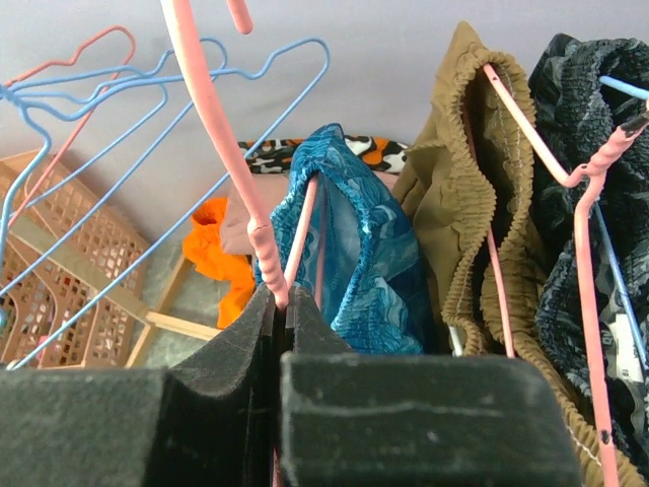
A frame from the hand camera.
- the point at (400, 43) distance to camera: 0.491m.
- depth at the point at (12, 451): 0.029m.
- the point at (350, 43) z distance from camera: 0.494m.
- the point at (179, 344) depth beyond the point at (100, 54): 0.191m.
- the point at (628, 362) range from camera: 0.243m.
- the point at (316, 342) observed depth: 0.092m.
